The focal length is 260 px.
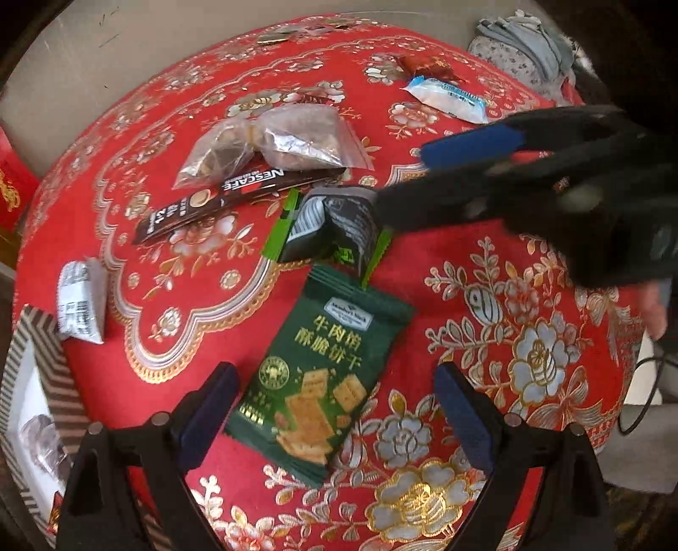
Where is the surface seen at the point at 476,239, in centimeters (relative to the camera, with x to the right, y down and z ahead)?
(8.5, -3.2, 13.8)

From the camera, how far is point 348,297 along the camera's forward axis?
0.116 meters

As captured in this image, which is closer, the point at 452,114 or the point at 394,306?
the point at 394,306

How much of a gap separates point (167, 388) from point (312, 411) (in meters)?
0.082

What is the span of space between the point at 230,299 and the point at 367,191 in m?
0.087

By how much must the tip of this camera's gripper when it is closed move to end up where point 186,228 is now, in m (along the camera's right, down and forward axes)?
(-0.095, -0.076, 0.014)

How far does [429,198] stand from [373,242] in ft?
0.141

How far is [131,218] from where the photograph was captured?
0.499ft

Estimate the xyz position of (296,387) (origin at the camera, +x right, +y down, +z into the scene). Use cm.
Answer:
(-1.6, 4.0, 10.3)

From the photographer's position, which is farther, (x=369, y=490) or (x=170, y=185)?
(x=170, y=185)

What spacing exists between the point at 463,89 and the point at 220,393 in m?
0.360

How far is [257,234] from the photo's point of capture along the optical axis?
141 mm

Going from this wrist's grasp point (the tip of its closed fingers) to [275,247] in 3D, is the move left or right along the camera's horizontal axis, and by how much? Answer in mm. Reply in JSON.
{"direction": "left", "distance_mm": 24}

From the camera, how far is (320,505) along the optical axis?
93mm

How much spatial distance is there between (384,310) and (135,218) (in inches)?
7.53

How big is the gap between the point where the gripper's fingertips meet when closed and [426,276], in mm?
65

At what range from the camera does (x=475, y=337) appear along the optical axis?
0.119 metres

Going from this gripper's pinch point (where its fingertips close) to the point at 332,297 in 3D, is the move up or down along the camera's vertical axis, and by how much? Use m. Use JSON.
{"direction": "up", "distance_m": 0.032}

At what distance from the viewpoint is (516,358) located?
0.114m

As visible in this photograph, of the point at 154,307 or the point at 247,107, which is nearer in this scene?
the point at 154,307

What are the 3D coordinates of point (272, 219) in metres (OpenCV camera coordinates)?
(-0.036, -0.042, 0.144)

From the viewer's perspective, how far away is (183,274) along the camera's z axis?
0.134m

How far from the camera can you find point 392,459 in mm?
101

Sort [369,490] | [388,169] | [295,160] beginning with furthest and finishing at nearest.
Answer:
[388,169] > [295,160] > [369,490]

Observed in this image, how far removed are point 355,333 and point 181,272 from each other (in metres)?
0.106

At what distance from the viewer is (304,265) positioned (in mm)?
134

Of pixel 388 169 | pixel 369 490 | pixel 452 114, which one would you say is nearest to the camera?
pixel 369 490
